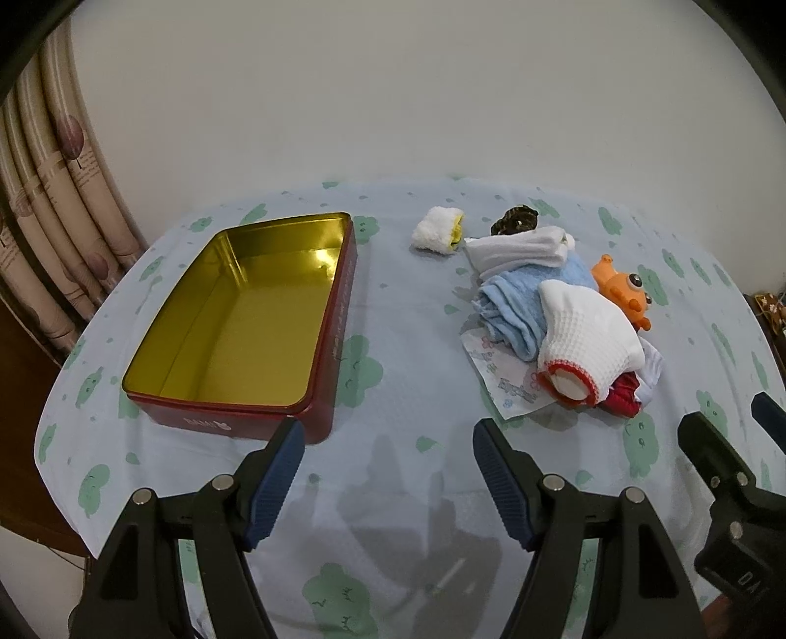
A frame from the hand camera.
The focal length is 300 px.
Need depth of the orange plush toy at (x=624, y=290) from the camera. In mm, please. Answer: approx. 200 mm
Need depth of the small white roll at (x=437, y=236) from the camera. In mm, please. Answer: approx. 300 mm
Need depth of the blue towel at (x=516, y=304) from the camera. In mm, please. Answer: approx. 200 mm
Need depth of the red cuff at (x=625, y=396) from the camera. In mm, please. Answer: approx. 160 mm
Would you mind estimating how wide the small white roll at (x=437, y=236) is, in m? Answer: approx. 0.050 m
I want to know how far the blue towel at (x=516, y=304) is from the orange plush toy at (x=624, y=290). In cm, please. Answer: approx. 11.6 cm
